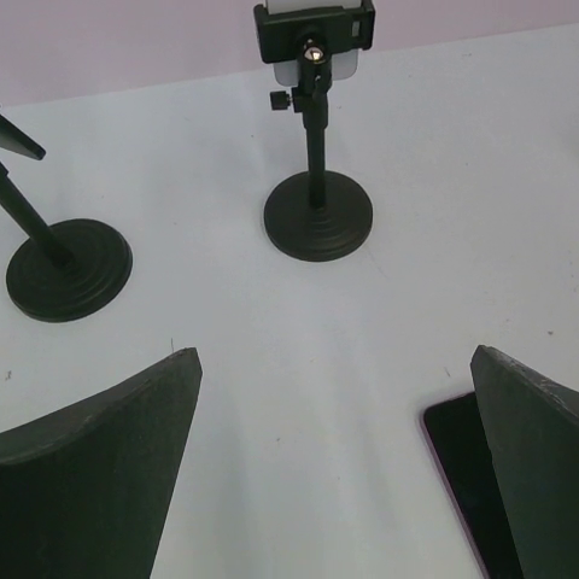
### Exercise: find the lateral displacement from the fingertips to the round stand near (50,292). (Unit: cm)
left 26.3

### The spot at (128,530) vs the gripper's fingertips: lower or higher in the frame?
lower

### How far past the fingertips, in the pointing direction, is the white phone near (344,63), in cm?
30.3

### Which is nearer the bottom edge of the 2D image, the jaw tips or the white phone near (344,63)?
the jaw tips

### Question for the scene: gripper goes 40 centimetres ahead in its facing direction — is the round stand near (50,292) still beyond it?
no

